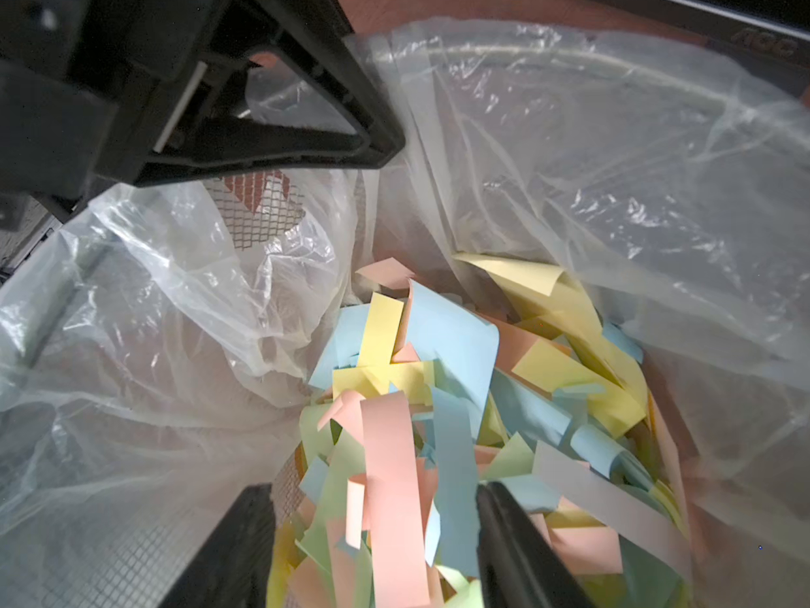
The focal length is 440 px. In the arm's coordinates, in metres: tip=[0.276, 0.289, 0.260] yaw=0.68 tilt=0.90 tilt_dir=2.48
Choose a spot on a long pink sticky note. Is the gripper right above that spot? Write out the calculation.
Long pink sticky note: at (389, 499)
Going straight down, the gripper lands at: (433, 492)
Offset right in the picture ~ -0.016 m
Offset up in the picture ~ -0.002 m
Picture right, in the arm's axes = (cos(yaw), sin(yaw)) = (cos(0.68), sin(0.68)) = (0.778, 0.629)
Picture up, in the arm's axes = (-sin(yaw), cos(yaw)) = (-0.629, 0.778)
Move = offset right * picture right + offset up * picture up = -0.016 * (0.778, 0.629) + (-0.002) * (-0.629, 0.778) = (-0.011, -0.012) m
Goal = tip + move = (0.276, 0.289) + (-0.011, -0.012) = (0.265, 0.277) m
Distance to move = sqrt((-0.011)**2 + (-0.012)**2) = 0.016 m
Lined up (within 0.02 m)? 0.016 < 0.02, so yes
